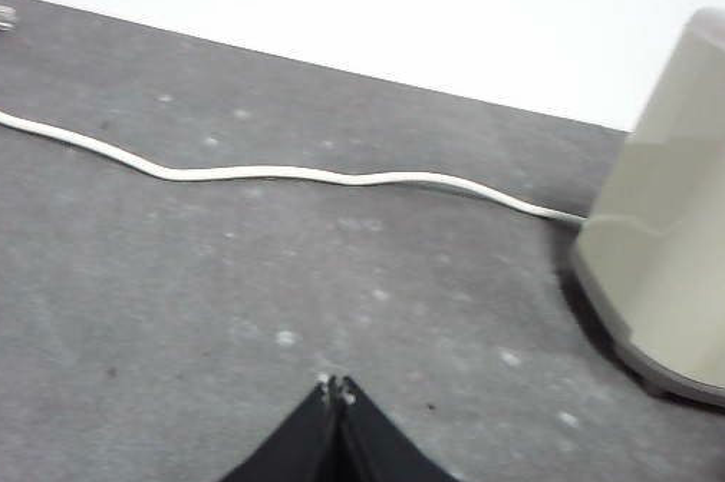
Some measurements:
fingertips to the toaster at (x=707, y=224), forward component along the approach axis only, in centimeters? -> 19.5 centimeters.
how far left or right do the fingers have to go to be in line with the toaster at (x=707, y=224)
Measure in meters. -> Looks like 0.175 meters right.
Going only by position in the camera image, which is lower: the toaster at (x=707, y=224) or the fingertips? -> In the camera image, the fingertips appear lower than the toaster at (x=707, y=224).
